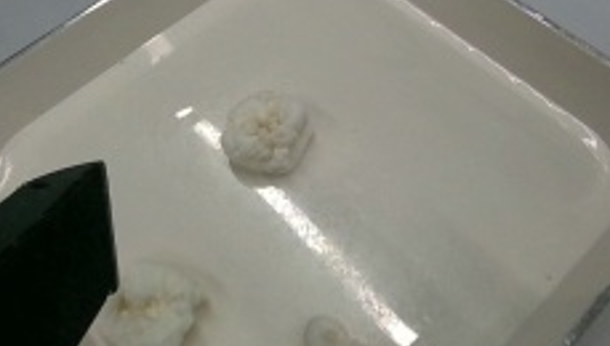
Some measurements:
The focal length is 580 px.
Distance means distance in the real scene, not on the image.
The point at (571,51) and the point at (544,161) sit about 1 inch from each other.
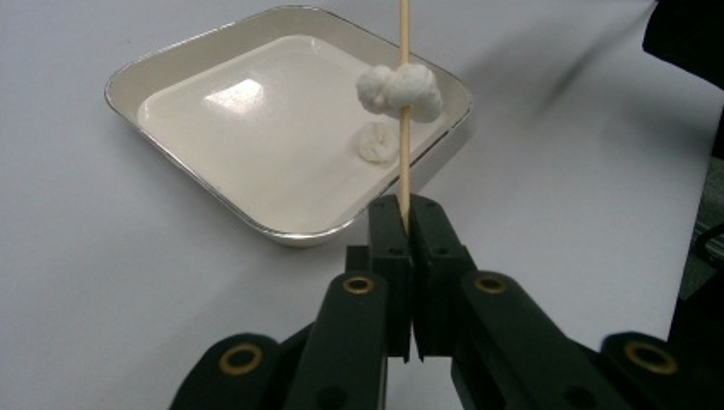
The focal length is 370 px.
The point at (103,108) and the point at (402,313) sit about 8 inches from each other.
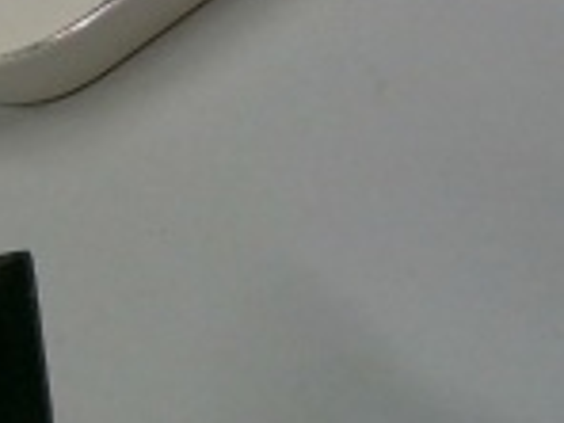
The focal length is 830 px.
The point at (310,272) and the point at (5,203) sit about 3 inches from each other.
